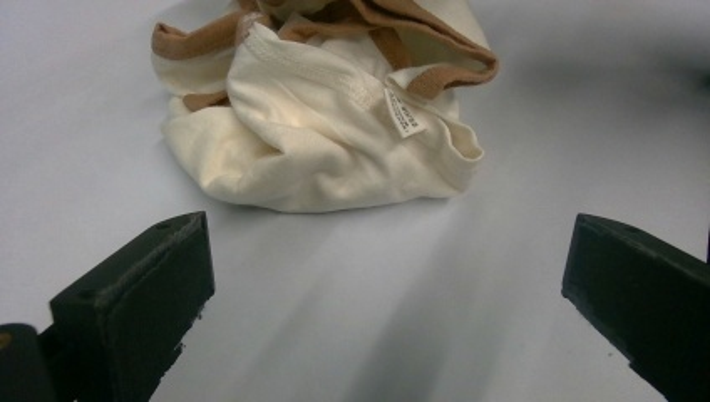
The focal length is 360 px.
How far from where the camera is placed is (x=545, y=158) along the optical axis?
19.2cm

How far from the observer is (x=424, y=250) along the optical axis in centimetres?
15.5

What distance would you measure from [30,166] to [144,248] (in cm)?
13.3

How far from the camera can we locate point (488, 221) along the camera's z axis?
0.547 feet

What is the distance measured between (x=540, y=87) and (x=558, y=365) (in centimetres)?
16.3

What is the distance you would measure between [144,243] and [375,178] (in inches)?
3.73

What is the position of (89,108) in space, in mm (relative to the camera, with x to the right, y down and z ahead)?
(-128, -45, 174)

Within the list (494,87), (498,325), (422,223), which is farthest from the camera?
(494,87)

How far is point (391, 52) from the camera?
5.88 inches

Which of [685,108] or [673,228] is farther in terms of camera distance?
[685,108]

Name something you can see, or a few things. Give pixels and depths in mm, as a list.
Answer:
- bag [335,143]: 139 mm

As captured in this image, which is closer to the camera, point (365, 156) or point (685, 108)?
point (365, 156)

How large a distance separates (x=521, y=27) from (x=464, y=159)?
0.171 m

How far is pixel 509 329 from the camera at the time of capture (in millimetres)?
142

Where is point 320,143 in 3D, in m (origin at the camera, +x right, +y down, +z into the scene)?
(-0.013, -0.021, 0.134)

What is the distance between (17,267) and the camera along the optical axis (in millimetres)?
132

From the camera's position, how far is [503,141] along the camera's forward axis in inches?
7.71

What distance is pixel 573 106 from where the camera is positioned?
8.61 inches
